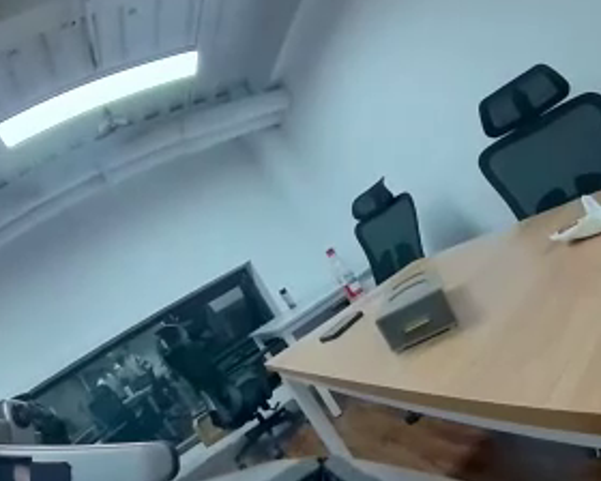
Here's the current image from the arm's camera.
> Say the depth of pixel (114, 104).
I'd estimate 2.6 metres.
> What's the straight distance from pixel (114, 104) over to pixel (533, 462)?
3.6 metres or so.
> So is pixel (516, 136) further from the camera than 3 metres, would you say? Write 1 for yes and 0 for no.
0
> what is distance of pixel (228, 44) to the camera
It's 2.7 metres away.
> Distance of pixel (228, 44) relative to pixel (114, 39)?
About 1.0 metres.
